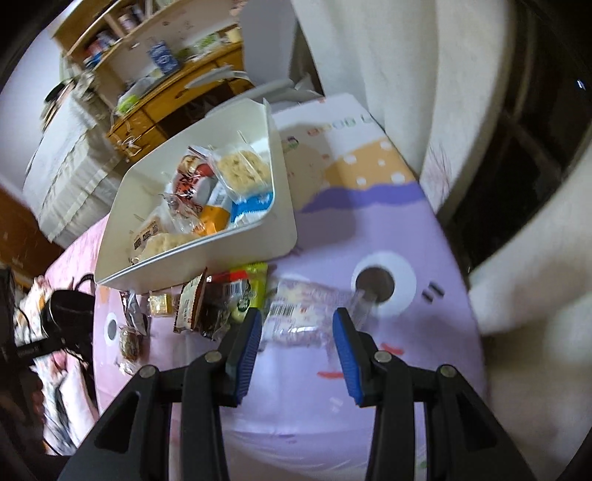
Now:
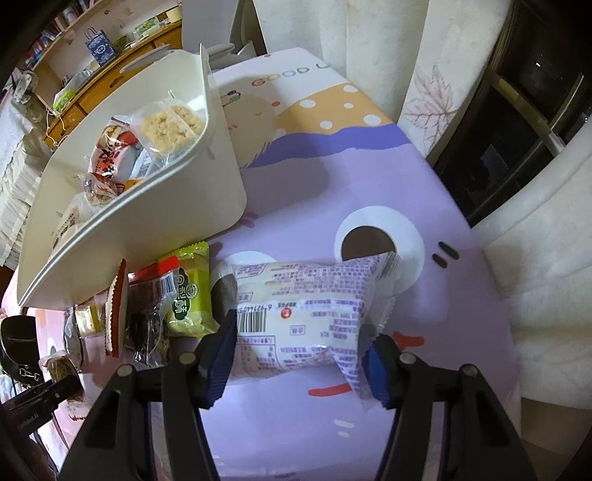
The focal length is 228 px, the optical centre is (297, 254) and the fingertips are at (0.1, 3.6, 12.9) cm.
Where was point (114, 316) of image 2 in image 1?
[194, 304]
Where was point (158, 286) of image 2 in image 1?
[227, 288]
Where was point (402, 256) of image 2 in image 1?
[397, 291]
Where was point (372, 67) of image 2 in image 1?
[401, 131]
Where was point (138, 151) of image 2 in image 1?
[214, 181]
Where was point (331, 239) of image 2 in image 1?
[350, 273]
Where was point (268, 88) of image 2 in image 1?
[320, 139]
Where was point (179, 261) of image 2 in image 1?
[246, 274]
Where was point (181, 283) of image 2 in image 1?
[246, 289]
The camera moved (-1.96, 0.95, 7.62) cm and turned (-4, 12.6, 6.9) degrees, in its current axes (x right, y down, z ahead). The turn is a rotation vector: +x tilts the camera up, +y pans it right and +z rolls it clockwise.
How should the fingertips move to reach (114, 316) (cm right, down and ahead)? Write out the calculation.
Match in image 1: (194, 304)
Lens distortion: too large to triangulate
Estimated depth ~ 11.2 cm
Right of the camera ~ -12.3 cm
Down from the camera ~ 4.2 cm
From the fingertips = (right, down, depth) - fingertips = (-12.3, 4.2, 11.2) - (0.1, 3.6, 12.9) = (-12.4, 0.6, -1.7) cm
If I closed now, would that point be between the fingertips? no
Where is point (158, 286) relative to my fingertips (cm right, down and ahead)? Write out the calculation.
Match in image 1: (227, 288)
Lens distortion: too large to triangulate
Estimated depth ~ 14.2 cm
Right of the camera ~ -10.1 cm
Down from the camera ~ 2.3 cm
From the fingertips = (right, down, depth) - fingertips = (-10.1, 2.3, 14.2) - (0.1, 3.6, 12.9) = (-10.2, -1.3, 1.3) cm
If I closed now, would that point be between the fingertips? no
